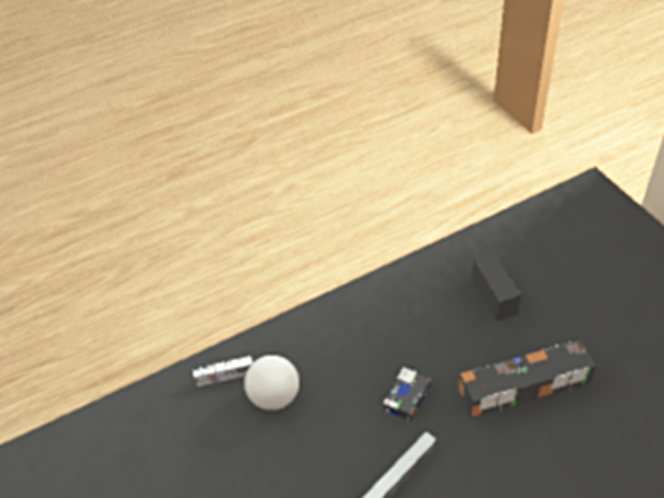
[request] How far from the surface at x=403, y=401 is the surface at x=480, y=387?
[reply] 96 mm
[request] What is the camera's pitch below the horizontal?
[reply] 48°
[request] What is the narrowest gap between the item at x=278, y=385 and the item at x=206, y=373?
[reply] 15 mm
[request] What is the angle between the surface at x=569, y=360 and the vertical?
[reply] 89°
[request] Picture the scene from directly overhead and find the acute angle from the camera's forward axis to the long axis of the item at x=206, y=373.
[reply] 82°
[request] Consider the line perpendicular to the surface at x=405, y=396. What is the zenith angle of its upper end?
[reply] 1°
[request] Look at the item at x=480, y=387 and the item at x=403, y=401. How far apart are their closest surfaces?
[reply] 37 mm
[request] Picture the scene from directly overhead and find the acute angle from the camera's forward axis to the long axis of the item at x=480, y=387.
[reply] 79°
